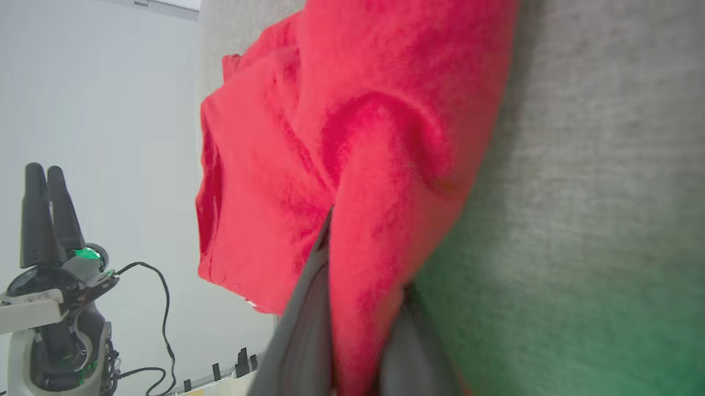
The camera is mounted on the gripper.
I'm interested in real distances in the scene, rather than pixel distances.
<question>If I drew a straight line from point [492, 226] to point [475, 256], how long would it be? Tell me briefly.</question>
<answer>Somewhere around 1.2 cm.</answer>
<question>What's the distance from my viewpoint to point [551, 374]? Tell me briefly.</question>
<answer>Depth: 6.8 cm.</answer>
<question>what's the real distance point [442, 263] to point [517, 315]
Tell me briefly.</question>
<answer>I'd say 2.4 cm.</answer>
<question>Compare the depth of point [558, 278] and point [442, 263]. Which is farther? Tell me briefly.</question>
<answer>Point [442, 263], by depth.</answer>
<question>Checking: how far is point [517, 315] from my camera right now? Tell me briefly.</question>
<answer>About 7.2 cm from the camera.</answer>
